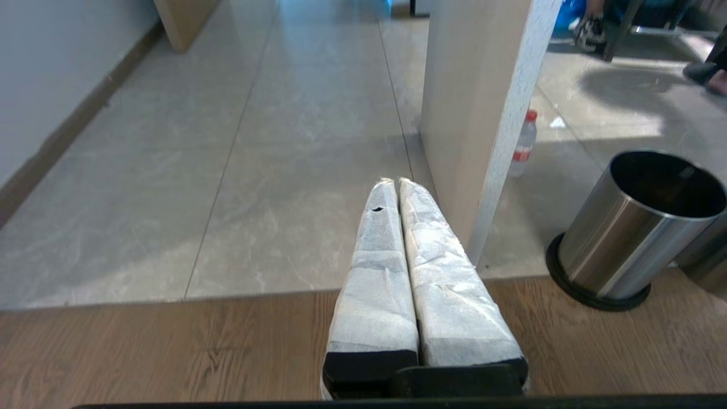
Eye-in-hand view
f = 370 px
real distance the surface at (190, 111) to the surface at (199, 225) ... 66 centimeters.
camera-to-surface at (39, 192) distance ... 117 centimeters.
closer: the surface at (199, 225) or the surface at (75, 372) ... The surface at (75, 372).
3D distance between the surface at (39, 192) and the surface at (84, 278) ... 45 centimeters.
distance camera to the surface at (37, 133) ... 122 centimeters.
